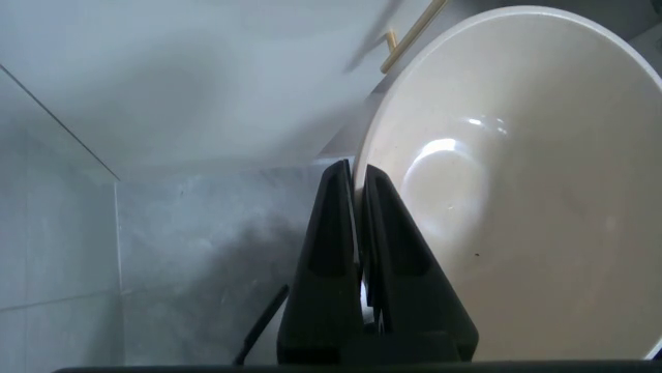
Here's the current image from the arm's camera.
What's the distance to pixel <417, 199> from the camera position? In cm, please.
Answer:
About 16.1 centimetres
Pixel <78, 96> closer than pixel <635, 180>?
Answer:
No
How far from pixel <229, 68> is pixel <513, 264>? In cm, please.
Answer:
About 31.4 centimetres
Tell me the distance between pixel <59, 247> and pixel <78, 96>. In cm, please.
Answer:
About 23.1 centimetres
